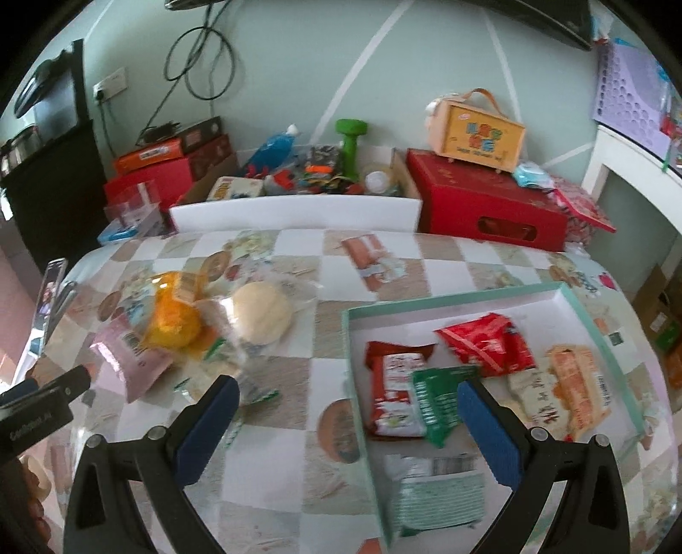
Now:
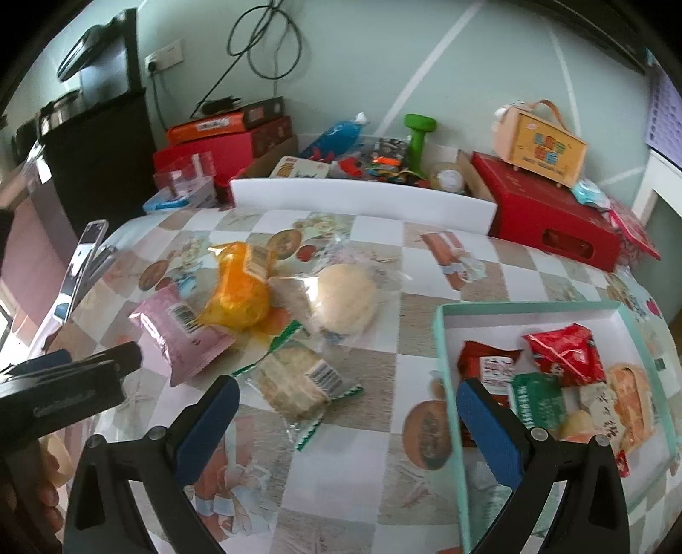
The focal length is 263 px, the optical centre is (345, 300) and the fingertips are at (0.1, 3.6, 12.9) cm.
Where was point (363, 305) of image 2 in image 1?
[276, 317]
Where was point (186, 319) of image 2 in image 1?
[133, 345]
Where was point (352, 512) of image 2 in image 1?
[279, 503]
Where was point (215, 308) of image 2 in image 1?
[154, 333]
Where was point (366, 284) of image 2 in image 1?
[275, 298]
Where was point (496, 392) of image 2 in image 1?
[400, 388]
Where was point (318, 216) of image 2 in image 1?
[246, 235]
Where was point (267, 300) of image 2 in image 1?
[196, 321]
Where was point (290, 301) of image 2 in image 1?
[215, 320]
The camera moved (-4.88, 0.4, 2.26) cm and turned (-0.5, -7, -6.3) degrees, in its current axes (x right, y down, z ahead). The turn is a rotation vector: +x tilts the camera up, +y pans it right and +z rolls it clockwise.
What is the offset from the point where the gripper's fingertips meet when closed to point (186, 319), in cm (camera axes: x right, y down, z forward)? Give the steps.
Match in image 1: (133, 345)
Lens distortion: too large to triangulate
Depth ≈ 18.3 cm
Right of the camera ≈ -12.7 cm
Down from the camera ≈ 1.5 cm
Offset = (right, down, depth) − fingertips = (-12.7, 1.5, 18.3) − (0.1, 3.6, 12.9) = (-12.8, -2.1, 5.4) cm
Would closing now pinch that exact spot? no
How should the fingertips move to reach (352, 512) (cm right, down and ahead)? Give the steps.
Match in image 1: (279, 503)
Lens distortion: too large to triangulate
Depth ≈ 12.4 cm
Right of the camera ≈ 0.5 cm
Down from the camera ≈ 13.2 cm
Offset = (right, down, depth) − fingertips = (0.5, 13.2, 12.4) − (0.1, 3.6, 12.9) = (0.4, 9.6, -0.5) cm
Would closing now pinch that exact spot? no
